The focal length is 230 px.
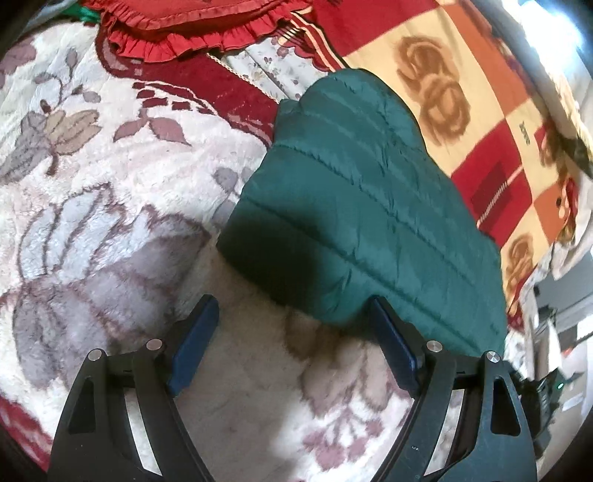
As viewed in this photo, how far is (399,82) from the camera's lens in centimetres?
27.3

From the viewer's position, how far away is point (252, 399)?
0.101m

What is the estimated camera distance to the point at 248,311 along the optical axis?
124 millimetres

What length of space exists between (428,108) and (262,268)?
1.258 ft

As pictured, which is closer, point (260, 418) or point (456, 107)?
point (260, 418)

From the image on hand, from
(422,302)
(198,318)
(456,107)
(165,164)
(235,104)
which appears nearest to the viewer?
(198,318)

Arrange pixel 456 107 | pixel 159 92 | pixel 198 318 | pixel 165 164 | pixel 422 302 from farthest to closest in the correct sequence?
pixel 456 107 → pixel 159 92 → pixel 165 164 → pixel 422 302 → pixel 198 318

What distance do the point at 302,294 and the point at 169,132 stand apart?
17.6cm

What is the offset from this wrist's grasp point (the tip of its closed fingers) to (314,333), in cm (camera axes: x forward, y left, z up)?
(0.8, -1.4, -2.3)

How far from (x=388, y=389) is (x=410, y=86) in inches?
16.24

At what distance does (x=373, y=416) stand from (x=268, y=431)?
0.280ft

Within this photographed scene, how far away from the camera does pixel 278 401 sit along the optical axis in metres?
0.107

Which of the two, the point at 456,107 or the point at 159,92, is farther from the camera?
the point at 456,107

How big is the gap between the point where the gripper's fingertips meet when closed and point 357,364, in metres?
0.070

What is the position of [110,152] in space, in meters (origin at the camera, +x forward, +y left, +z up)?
(0.125, 0.142, 0.071)

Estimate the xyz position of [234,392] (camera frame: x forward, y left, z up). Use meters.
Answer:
(0.098, 0.031, -0.077)

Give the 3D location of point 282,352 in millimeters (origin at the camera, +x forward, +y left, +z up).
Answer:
(122, 6, -64)

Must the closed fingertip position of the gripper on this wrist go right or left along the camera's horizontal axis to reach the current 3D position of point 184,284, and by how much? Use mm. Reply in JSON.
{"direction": "left", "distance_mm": 57}

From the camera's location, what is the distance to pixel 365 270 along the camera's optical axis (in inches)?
4.47

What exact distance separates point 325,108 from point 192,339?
0.176 metres

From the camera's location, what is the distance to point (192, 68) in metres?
0.226

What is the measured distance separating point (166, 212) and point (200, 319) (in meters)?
0.068

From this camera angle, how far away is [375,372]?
14.7 cm

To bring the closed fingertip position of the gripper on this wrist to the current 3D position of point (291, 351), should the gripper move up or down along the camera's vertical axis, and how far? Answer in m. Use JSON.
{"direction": "down", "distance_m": 0.029}

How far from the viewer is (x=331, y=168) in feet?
0.422

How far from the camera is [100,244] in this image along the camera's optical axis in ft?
0.303

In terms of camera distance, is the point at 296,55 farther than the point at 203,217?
Yes
